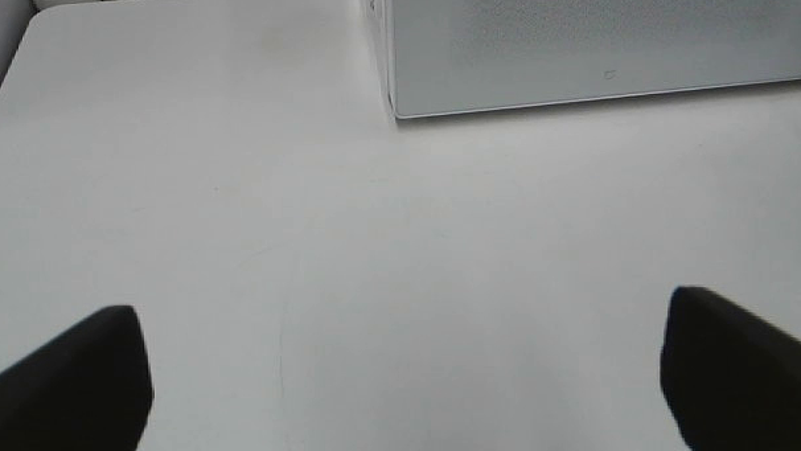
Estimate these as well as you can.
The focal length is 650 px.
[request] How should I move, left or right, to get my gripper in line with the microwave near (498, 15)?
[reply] right
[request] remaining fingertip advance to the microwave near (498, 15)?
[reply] 385 millimetres
